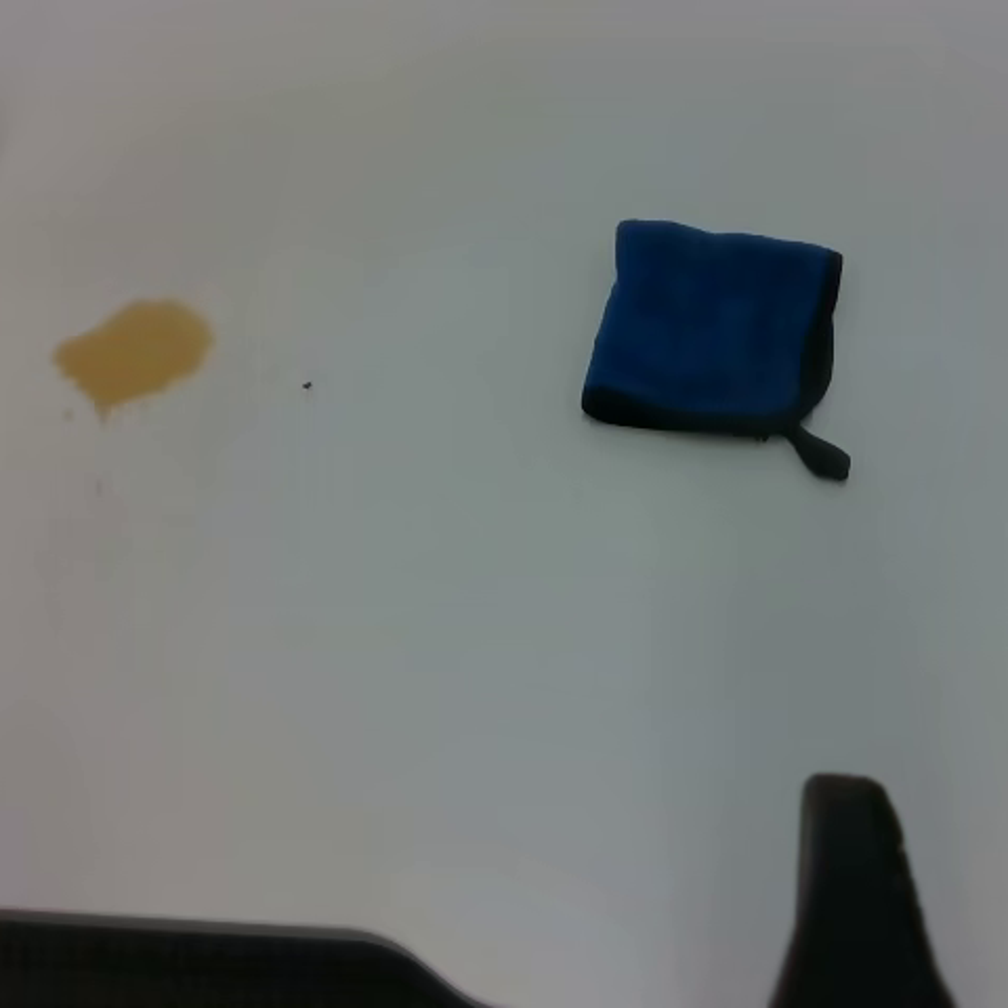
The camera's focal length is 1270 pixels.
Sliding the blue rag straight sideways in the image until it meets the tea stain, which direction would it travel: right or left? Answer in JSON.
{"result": "left"}
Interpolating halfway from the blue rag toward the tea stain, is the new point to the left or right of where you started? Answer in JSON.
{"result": "left"}
